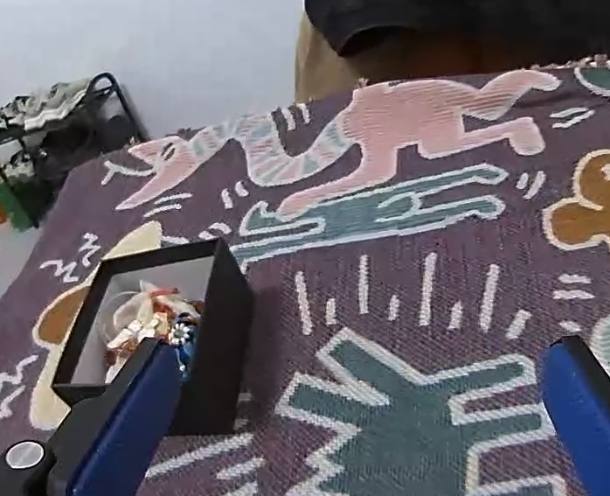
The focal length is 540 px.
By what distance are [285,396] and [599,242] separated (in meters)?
0.23

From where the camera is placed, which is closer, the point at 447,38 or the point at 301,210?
the point at 301,210

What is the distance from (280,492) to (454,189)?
264 mm

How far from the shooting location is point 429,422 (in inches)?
11.08

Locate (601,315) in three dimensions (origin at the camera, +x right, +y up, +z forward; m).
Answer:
(0.177, -0.044, 0.288)

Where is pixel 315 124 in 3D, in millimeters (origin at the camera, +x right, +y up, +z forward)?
(10, 122, 526)

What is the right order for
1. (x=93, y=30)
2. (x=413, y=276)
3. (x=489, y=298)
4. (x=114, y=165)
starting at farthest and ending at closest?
(x=93, y=30) > (x=114, y=165) > (x=413, y=276) > (x=489, y=298)

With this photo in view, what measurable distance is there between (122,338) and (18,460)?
0.928ft

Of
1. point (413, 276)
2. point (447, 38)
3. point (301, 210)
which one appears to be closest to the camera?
point (413, 276)

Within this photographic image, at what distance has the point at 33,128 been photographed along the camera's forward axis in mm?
1819

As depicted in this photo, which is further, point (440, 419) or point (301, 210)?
point (301, 210)

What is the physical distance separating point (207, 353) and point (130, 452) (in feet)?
0.71

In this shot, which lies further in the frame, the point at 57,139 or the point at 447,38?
the point at 57,139

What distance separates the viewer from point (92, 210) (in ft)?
1.86

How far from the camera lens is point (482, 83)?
0.48 m

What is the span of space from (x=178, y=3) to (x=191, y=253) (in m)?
1.61

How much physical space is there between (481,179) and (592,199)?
0.306 feet

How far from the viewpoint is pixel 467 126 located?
1.550ft

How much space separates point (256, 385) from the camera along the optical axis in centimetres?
33.8

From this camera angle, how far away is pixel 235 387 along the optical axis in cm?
33.2

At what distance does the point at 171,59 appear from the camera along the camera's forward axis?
6.041ft

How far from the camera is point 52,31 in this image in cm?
179.0

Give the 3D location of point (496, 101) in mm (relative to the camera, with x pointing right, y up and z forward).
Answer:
(179, 137, 469)
